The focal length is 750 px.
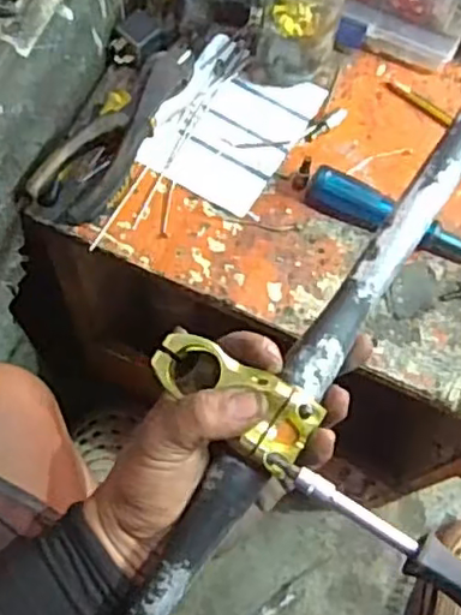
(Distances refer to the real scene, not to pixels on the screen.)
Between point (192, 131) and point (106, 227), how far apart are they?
110 mm

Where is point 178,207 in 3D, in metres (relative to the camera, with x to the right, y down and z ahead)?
(-0.043, -0.078, 0.598)

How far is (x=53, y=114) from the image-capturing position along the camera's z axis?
1.921 ft

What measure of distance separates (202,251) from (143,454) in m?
0.232

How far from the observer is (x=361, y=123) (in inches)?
25.32

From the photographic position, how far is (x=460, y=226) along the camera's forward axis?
611mm

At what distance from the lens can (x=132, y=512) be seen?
1.292 feet

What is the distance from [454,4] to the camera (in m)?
0.634

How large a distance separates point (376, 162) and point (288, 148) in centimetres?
7.2

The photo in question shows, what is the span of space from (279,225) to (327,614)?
575 mm

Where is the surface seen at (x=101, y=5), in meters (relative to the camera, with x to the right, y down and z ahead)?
(-0.103, -0.235, 0.601)

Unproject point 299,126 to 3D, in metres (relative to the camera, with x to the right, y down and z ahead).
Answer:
(0.055, -0.147, 0.632)

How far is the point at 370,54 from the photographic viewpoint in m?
0.663

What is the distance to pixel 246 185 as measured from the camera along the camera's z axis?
23.90 inches

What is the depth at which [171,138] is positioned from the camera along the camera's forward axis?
617mm

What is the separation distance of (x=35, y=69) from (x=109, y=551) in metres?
0.353

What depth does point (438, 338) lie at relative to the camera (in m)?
0.576
